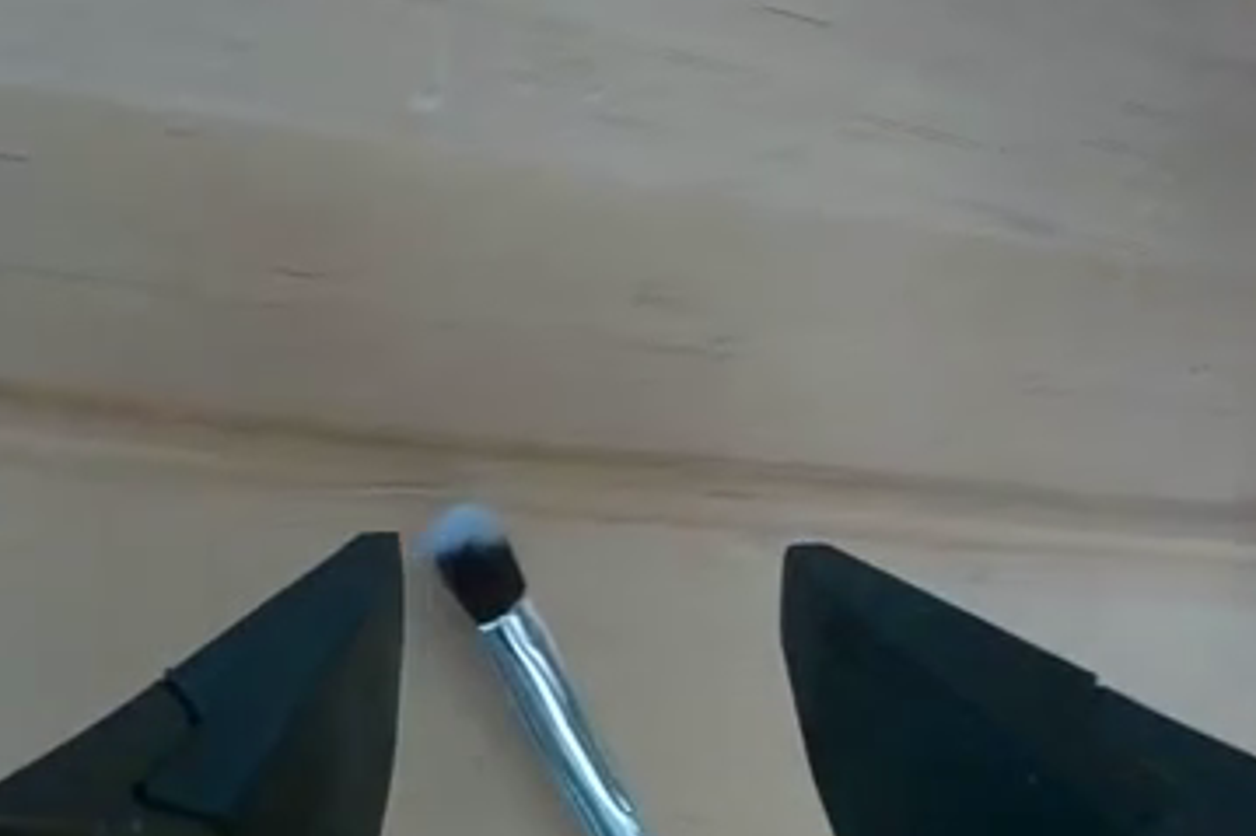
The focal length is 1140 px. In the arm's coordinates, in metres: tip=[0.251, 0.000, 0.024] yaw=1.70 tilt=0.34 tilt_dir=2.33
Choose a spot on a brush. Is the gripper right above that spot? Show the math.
Brush: at (547, 729)
Going straight down, the gripper lands at: (526, 524)
Gap right in the picture ≈ 0.002 m
Gap up in the picture ≈ -0.023 m
Picture right, in the arm's axes = (cos(yaw), sin(yaw)) = (cos(1.70), sin(1.70)) = (-0.129, 0.992)
Picture up, in the arm's axes = (-sin(yaw), cos(yaw)) = (-0.992, -0.129)
Move = gap right · picture right + gap up · picture up = 0.002 · (-0.129, 0.992) + (-0.023) · (-0.992, -0.129) = (0.023, 0.005) m
New position = tip + move = (0.251, 0.000) + (0.023, 0.005) = (0.274, 0.005) m
Length of the move = √(0.023² + 0.005²) = 0.024 m
Lined up (within 0.02 m)? 0.024 ≥ 0.02, so no
